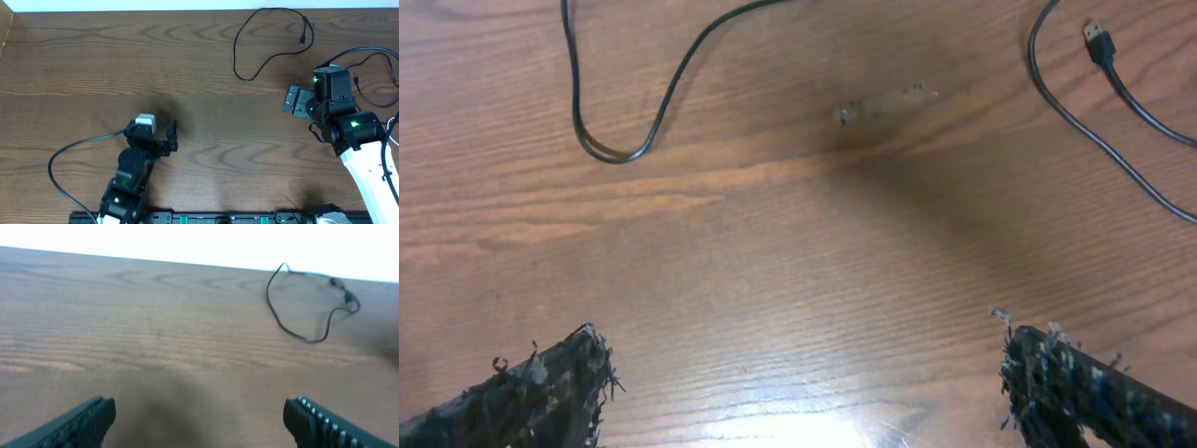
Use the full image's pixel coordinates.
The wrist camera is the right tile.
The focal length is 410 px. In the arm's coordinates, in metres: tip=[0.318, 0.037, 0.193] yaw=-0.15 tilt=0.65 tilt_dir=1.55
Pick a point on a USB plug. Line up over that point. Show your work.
USB plug: at (1098, 40)
Going straight down, the gripper lands at: (822, 330)
Offset right in the picture ≈ 0.209 m
Offset up in the picture ≈ 0.212 m
Picture right, in the arm's axes = (cos(yaw), sin(yaw)) = (cos(-0.15), sin(-0.15)) = (0.989, -0.149)
Picture up, in the arm's axes = (-sin(yaw), cos(yaw)) = (0.149, 0.989)
Move = offset right · picture right + offset up · picture up = 0.209 · (0.989, -0.149) + 0.212 · (0.149, 0.989) = (0.238, 0.179) m
Target = tip + move = (0.318, 0.037) + (0.238, 0.179) = (0.556, 0.216) m
Distance to move = √(0.238² + 0.179²) = 0.298 m
Lined up already (within 0.02 m)? 0.298 ≥ 0.02, so no
